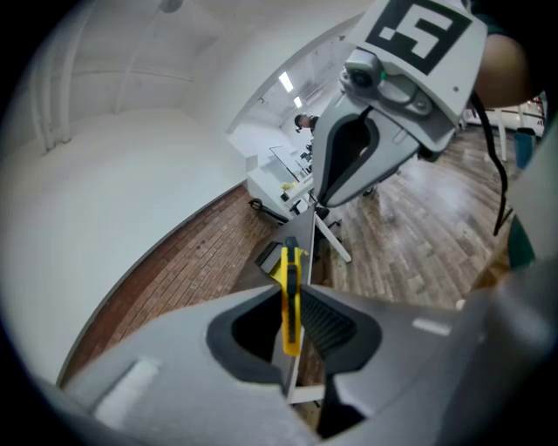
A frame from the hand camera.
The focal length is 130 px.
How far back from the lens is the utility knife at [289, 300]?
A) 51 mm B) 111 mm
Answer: B) 111 mm
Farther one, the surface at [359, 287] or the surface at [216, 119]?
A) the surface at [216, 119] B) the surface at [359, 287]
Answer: A) the surface at [216, 119]
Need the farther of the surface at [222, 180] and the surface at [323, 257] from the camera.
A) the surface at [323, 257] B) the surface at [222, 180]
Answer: A) the surface at [323, 257]
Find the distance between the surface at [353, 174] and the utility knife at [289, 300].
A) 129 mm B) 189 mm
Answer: A) 129 mm
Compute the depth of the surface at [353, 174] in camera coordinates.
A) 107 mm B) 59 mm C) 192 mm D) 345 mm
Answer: A) 107 mm
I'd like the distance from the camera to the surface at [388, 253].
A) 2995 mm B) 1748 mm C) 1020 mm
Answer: C) 1020 mm
